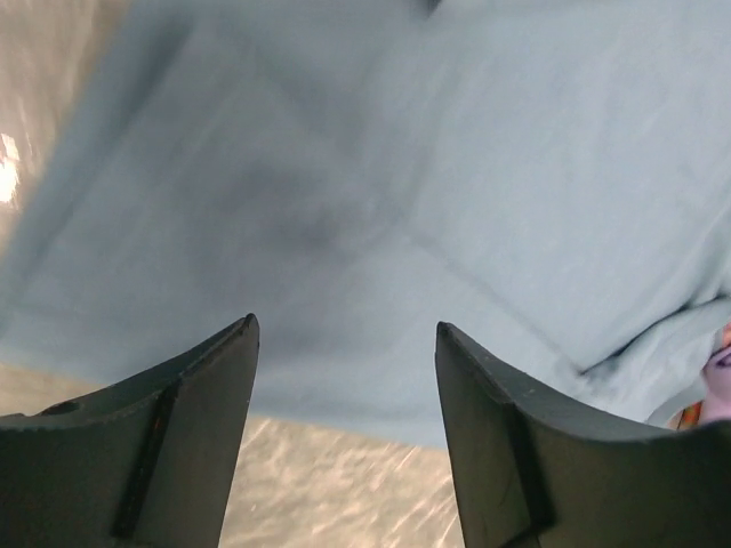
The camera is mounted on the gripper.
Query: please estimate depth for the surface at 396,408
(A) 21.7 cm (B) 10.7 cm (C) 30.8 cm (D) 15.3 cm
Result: C
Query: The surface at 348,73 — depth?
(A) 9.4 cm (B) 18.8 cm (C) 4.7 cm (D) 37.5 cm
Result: B
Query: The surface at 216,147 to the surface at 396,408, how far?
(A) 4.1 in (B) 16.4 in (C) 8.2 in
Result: C
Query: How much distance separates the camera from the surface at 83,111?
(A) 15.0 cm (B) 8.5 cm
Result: A
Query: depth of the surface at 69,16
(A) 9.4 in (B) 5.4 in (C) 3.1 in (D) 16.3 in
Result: B
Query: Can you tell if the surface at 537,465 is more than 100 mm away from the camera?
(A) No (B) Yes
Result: A
